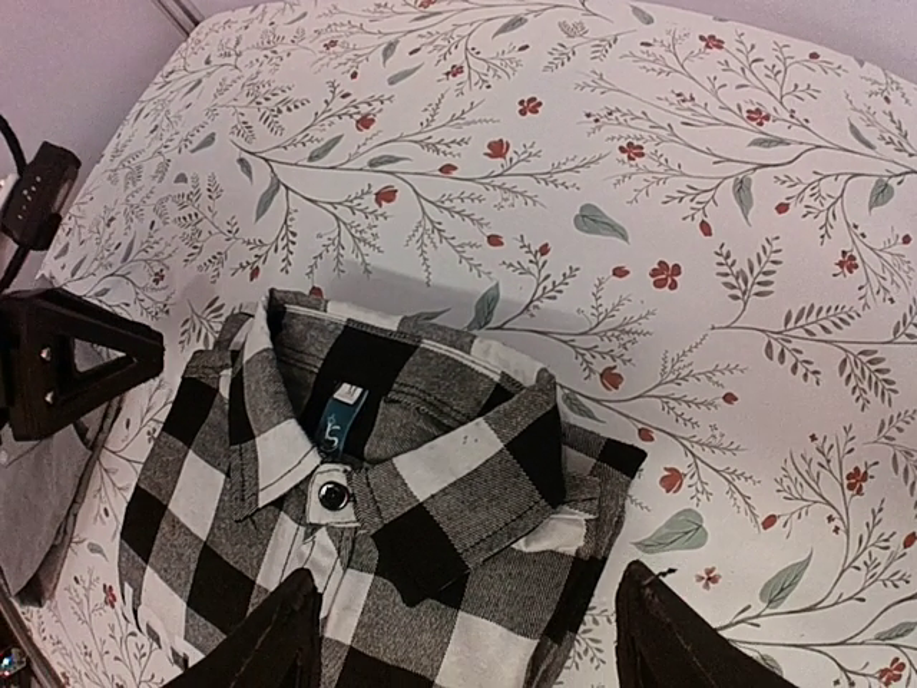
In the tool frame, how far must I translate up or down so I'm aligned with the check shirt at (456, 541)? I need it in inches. 2 inches down
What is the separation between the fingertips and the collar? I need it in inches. 3 inches
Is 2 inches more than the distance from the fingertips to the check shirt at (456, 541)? No
